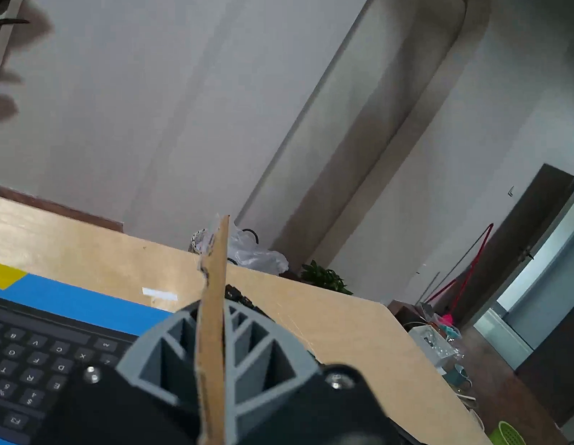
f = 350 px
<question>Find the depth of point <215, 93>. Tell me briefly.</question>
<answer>Maybe 1.47m.</answer>
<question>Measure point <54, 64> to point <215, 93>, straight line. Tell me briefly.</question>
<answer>approx 0.72m</answer>
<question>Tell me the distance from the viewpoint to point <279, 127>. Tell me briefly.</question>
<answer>The depth is 1.69m.</answer>
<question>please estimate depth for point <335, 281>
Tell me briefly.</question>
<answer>Approximately 2.21m.</answer>
